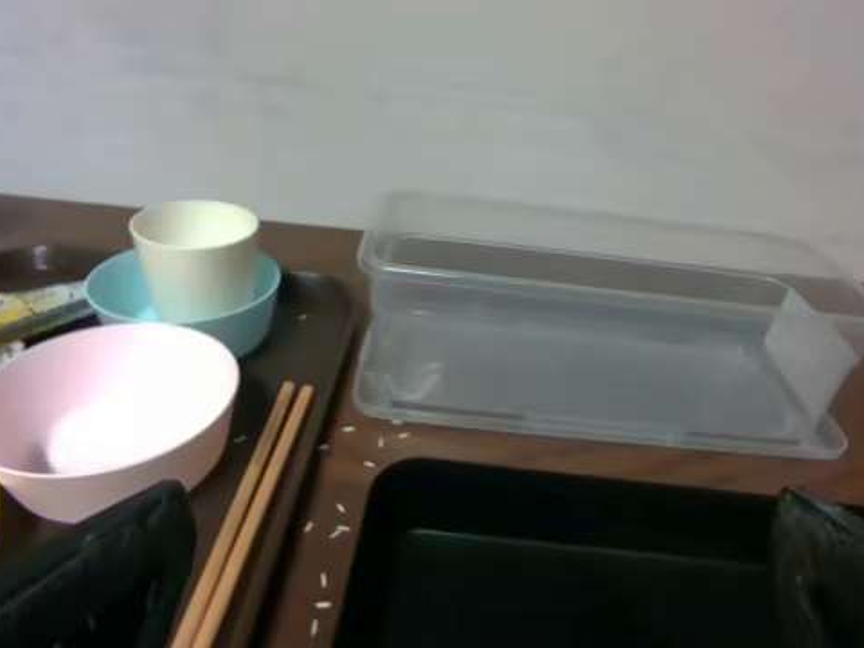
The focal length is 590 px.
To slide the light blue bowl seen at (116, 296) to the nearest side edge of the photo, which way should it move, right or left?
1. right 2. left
2.
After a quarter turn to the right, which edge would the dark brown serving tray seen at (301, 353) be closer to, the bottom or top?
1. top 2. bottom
1.
